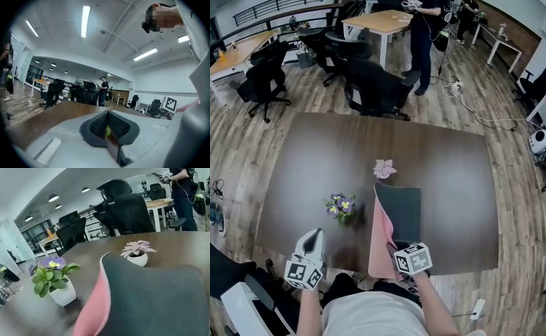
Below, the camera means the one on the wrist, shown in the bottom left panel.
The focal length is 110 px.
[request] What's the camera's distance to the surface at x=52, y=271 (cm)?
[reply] 22.5
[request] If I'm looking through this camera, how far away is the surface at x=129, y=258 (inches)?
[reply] 13.7
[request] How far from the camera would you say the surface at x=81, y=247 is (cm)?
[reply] 78.3
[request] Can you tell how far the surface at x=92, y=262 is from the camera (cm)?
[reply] 50.0
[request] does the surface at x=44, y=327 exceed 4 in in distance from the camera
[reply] yes
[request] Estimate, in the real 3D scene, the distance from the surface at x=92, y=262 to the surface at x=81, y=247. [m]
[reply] 0.313
